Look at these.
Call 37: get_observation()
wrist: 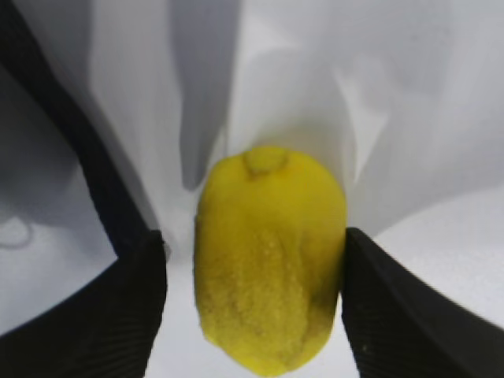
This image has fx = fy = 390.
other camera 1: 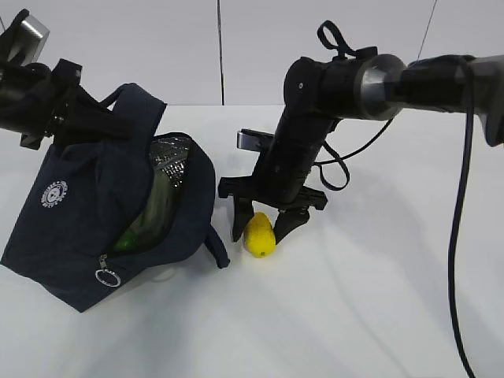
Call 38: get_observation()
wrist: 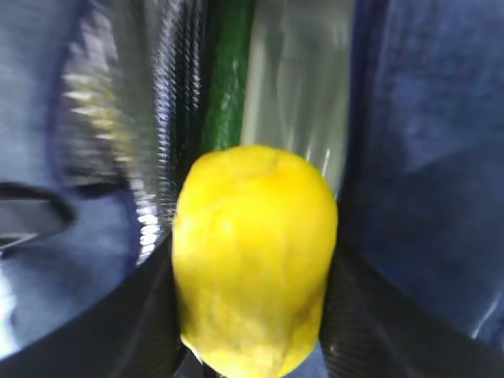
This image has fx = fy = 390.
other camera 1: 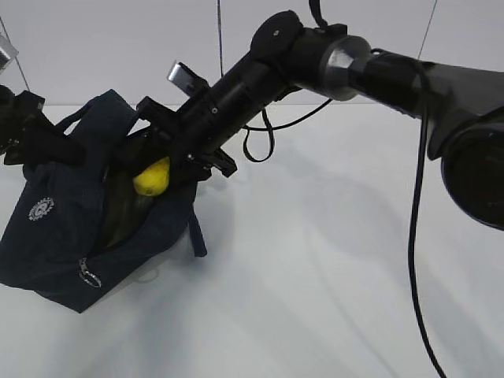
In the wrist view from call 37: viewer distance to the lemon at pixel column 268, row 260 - 97 mm
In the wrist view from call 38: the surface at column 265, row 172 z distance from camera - 92 mm
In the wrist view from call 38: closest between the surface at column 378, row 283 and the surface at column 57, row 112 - the surface at column 378, row 283
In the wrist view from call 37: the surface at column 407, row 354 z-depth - 76 mm
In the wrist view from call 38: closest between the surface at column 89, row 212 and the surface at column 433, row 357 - the surface at column 433, row 357
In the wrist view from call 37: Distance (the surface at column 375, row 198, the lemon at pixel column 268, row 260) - 43 mm
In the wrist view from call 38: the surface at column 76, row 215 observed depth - 157 mm
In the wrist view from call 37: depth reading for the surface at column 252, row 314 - 101 mm
